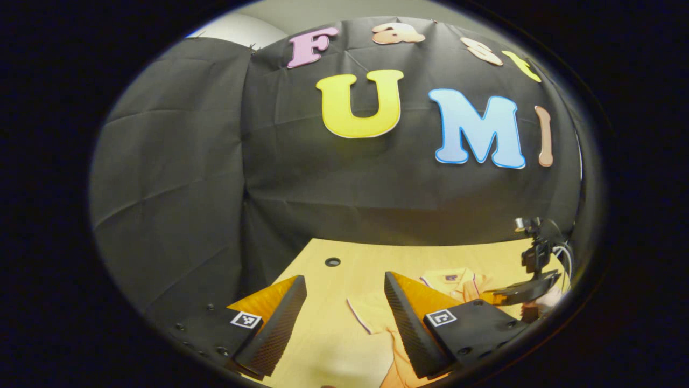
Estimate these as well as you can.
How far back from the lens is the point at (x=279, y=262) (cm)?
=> 91.4 cm.
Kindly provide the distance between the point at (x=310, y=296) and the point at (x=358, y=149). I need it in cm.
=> 59.8 cm.
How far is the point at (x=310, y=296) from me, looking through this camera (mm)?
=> 430 mm.
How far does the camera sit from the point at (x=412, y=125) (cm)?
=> 55.9 cm.
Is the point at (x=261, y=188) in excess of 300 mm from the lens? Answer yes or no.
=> Yes.
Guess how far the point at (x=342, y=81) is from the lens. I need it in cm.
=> 58.4 cm.
